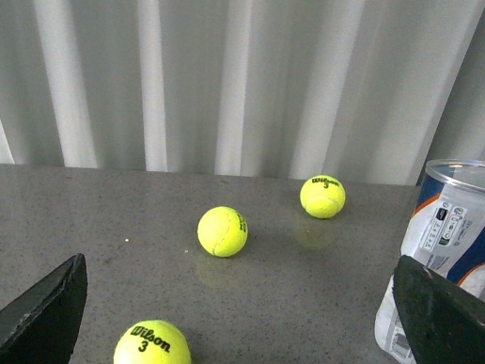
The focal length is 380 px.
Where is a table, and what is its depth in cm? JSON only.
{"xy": [14, 224], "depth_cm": 55.0}
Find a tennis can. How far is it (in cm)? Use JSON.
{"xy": [447, 242], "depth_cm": 30.7}
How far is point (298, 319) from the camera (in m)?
0.427
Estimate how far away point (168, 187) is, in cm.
66.5
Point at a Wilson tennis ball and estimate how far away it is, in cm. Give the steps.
Pixel: (151, 359)
Edges: (113, 361), (191, 361)
Size in the image = 191 - 113 = 78 px
Actual size ≈ 6.8 cm
Depth = focal length * actual size / size in the image = 380 * 6.8 / 78 = 33.1 cm
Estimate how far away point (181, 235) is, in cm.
54.8
